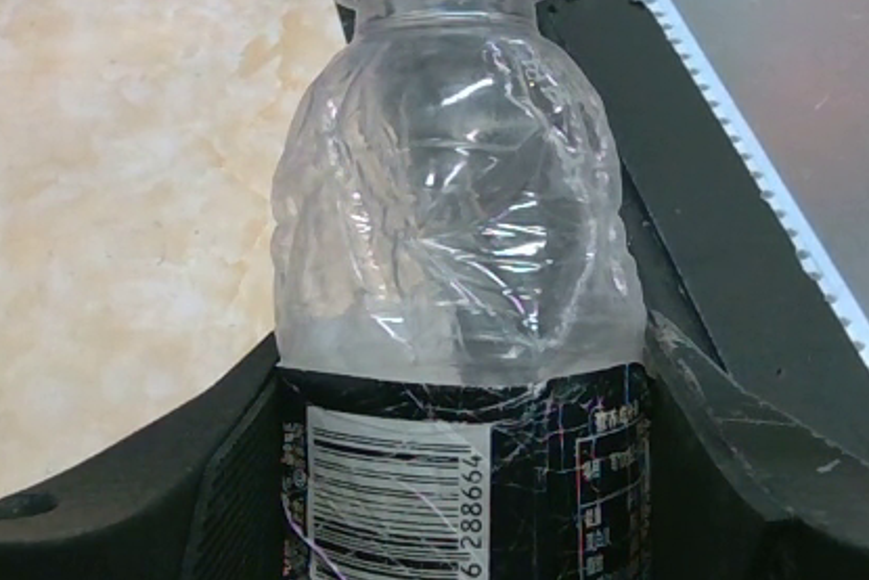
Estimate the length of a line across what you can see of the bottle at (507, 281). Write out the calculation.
Real size ≈ 4.7 cm
Opposite edges: (274, 290), (636, 277)
Size in the image = √((636 − 274)² + (290 − 277)²) = 362 px
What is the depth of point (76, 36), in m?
0.419
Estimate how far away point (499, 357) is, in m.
0.105
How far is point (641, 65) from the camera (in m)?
0.431
